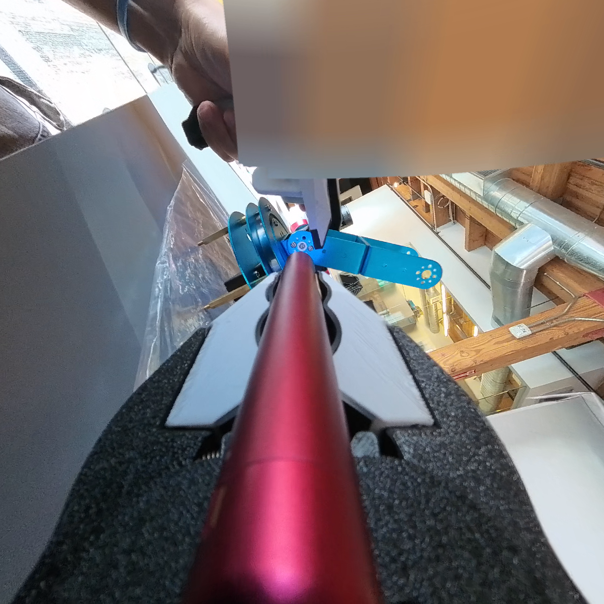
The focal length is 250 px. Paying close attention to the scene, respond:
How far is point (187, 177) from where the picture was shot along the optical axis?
27.9 cm

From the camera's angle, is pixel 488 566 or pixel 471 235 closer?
pixel 488 566

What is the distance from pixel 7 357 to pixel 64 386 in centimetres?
2.0

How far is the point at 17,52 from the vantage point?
3.428ft

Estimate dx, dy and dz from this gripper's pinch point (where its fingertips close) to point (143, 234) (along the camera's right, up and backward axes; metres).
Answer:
(-0.109, 0.032, -0.024)

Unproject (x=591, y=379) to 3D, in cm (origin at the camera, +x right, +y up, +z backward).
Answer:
(382.5, -102.6, -335.1)

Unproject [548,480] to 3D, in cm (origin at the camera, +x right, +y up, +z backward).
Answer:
(35.0, -25.3, -35.9)

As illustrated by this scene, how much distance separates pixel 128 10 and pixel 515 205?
3.741m

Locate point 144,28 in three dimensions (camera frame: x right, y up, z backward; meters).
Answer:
(-0.129, 0.223, -0.206)

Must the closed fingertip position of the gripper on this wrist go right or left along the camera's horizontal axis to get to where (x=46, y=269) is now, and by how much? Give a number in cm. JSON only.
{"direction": "left", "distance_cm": 11.0}

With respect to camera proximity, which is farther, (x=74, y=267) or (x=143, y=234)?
(x=143, y=234)

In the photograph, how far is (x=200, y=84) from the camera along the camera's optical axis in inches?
8.31

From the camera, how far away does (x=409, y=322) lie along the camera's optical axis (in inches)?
192.84

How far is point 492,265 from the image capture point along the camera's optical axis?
2990mm

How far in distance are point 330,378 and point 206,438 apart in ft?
0.108

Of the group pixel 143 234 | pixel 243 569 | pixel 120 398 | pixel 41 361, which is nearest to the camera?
pixel 243 569

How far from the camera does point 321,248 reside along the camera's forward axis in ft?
0.670

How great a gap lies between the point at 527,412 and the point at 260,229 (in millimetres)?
430

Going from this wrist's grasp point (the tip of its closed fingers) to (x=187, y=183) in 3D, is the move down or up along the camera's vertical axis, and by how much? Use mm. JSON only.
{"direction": "up", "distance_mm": 111}

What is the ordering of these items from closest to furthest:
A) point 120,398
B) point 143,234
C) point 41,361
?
1. point 41,361
2. point 120,398
3. point 143,234

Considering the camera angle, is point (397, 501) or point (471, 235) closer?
point (397, 501)

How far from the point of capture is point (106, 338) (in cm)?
12.2

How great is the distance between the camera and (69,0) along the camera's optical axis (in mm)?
206

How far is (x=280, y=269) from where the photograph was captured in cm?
18.6

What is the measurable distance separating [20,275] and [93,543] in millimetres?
109

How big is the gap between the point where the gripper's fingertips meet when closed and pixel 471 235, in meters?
5.544

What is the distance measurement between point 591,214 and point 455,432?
4.282 meters
